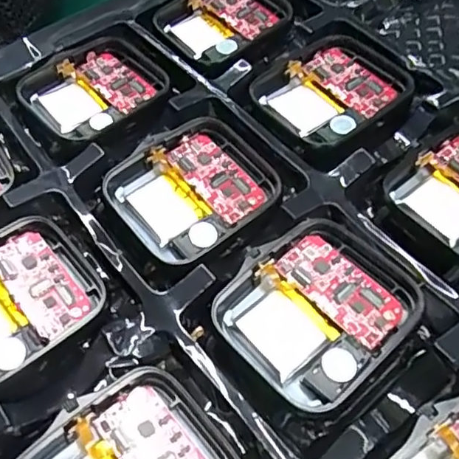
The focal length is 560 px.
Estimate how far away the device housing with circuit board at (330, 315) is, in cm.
13.4
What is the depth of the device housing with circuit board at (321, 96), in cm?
17.6
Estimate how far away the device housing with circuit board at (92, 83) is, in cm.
18.5
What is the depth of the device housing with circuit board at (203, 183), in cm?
15.6
